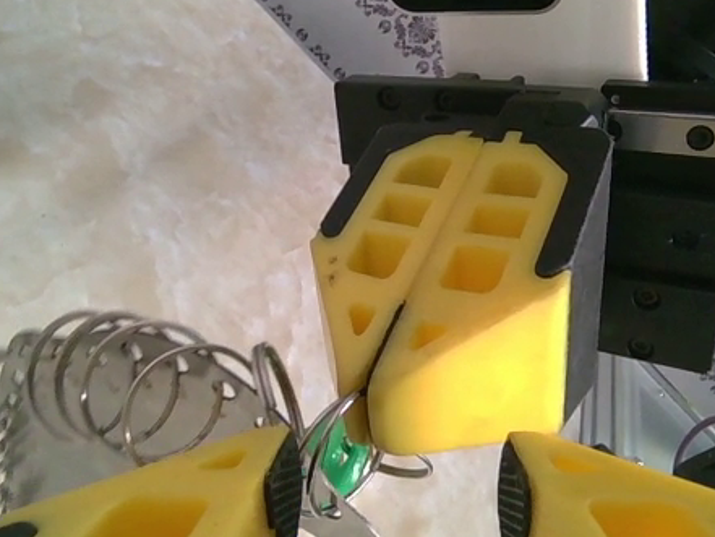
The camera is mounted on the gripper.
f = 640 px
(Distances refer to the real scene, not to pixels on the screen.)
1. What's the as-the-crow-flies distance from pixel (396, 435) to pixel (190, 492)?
3.9 centimetres
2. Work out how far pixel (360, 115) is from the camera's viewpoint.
16.8 centimetres
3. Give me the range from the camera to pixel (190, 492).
7.5 centimetres
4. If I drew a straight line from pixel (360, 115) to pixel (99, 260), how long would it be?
24.3 centimetres
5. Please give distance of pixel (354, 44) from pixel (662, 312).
60.2 centimetres
